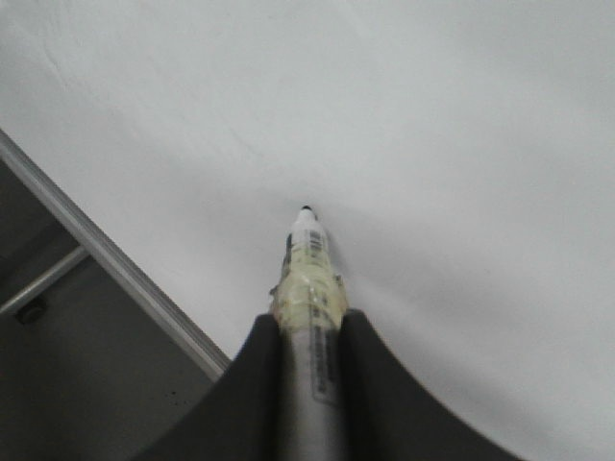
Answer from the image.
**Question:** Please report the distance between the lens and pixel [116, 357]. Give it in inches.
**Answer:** 43.2 in or so.

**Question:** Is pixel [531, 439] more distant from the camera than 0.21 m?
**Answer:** No

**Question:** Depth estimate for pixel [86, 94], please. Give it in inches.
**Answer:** It's roughly 10.2 in from the lens.

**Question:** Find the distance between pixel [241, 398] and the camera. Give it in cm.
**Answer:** Roughly 7.8 cm.

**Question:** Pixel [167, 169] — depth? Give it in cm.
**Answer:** It's about 23.6 cm away.

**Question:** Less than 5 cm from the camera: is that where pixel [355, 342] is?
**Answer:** No

